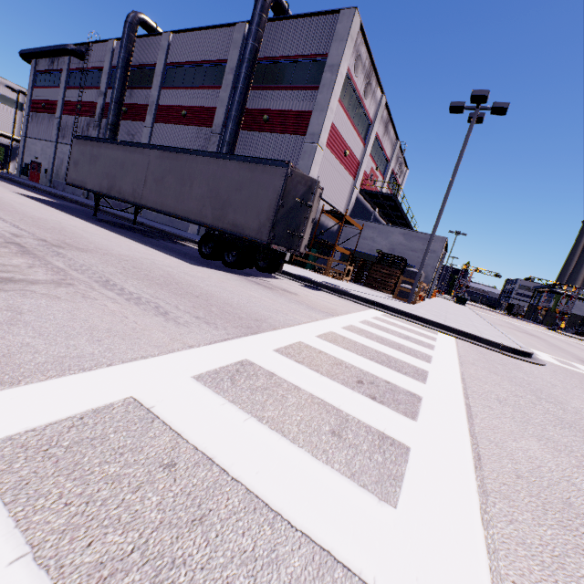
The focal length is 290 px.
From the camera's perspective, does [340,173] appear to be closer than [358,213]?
Yes

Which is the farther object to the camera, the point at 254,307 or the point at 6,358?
the point at 254,307

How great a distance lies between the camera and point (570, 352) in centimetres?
1762

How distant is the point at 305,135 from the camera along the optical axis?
18.1 metres

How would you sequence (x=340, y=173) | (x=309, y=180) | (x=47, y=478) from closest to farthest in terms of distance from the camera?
(x=47, y=478), (x=309, y=180), (x=340, y=173)

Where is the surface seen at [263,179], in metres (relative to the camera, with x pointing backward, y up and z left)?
(-10.03, 3.87, 0.99)

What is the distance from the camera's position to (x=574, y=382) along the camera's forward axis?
26.2 feet

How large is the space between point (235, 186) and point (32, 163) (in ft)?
132

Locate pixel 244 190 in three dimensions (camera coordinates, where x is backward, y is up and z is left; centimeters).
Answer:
(-1045, 364, 171)

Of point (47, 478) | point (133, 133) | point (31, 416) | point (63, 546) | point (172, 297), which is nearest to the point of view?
point (63, 546)

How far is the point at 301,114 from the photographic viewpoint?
1823cm

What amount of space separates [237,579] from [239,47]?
87.0ft

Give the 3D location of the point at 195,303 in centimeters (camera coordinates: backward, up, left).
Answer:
(-504, -20, 166)

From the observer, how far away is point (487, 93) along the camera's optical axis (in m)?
12.6

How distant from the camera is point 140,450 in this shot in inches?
67.5

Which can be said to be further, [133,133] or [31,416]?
[133,133]

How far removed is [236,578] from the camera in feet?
4.00

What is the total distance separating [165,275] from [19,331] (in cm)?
406

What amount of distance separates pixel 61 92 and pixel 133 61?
39.8ft

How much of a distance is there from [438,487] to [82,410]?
2537mm

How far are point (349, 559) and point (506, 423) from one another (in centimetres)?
338

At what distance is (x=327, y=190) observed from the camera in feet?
68.5

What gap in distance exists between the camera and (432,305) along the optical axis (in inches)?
789
